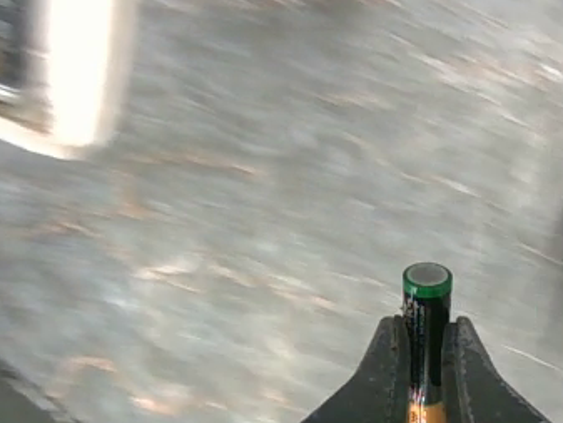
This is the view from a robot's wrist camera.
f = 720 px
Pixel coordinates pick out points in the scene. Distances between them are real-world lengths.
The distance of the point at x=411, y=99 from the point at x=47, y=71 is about 0.080 m.
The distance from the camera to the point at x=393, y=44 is 0.177 m.
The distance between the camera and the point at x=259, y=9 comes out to 0.203 m.
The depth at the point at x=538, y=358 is 0.177 m.
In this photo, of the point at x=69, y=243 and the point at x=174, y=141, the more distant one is the point at x=69, y=243.
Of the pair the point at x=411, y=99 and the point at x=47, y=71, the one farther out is the point at x=411, y=99.
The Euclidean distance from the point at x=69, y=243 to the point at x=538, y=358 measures 0.200 m.
